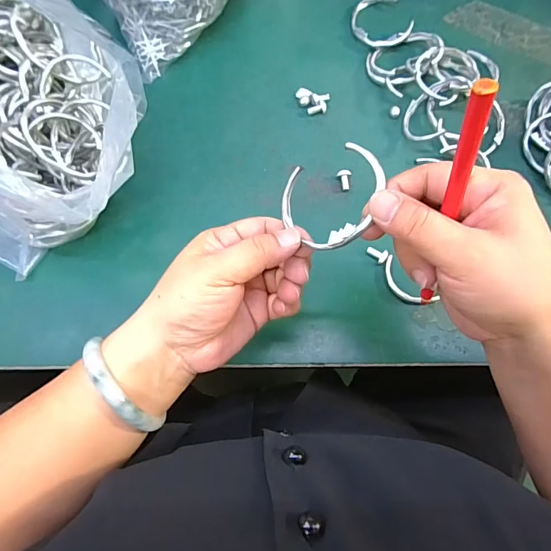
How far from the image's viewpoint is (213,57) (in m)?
0.42

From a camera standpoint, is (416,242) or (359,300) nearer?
(416,242)

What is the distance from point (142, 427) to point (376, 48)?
398mm

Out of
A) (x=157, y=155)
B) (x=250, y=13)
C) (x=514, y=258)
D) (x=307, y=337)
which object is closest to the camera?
(x=514, y=258)

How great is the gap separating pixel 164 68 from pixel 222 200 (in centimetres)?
15.5

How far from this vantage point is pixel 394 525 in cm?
16.9

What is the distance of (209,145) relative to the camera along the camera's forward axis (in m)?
0.39

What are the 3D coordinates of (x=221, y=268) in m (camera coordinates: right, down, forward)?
(-0.029, -0.004, 0.226)

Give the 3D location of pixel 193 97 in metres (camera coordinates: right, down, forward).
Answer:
(-0.079, -0.173, 0.406)

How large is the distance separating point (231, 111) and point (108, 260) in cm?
18.0

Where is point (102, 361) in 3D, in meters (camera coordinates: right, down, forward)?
(-0.097, 0.049, 0.233)

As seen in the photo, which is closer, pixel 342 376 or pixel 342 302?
pixel 342 302

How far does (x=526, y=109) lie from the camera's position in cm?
37.5

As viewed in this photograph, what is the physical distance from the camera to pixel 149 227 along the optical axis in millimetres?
369

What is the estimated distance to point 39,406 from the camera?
0.779 ft

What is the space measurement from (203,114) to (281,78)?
0.277ft

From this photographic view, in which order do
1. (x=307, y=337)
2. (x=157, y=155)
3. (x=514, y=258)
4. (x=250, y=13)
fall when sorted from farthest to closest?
(x=250, y=13) > (x=157, y=155) > (x=307, y=337) > (x=514, y=258)

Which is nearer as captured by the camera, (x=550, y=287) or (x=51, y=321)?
(x=550, y=287)

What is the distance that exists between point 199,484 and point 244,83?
0.36 m

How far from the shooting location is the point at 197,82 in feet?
1.35

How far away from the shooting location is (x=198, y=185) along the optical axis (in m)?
0.38

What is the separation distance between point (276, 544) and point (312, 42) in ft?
1.41

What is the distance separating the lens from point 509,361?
0.699 feet
